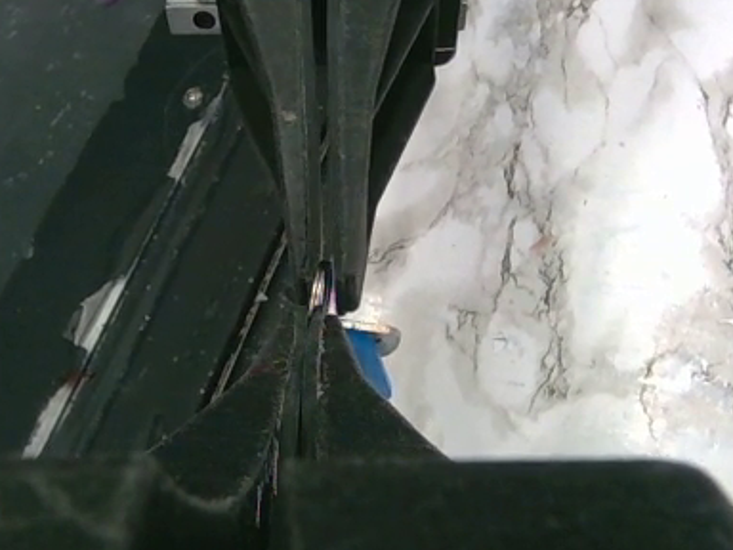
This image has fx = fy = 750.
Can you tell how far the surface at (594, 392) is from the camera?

31.3 cm

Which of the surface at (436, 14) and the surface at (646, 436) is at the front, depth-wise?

The surface at (436, 14)

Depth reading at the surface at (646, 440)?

30.3 cm

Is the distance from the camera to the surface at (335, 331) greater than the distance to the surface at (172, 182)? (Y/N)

N

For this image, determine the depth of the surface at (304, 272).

14.7 cm

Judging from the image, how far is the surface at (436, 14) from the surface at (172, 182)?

23.1 cm

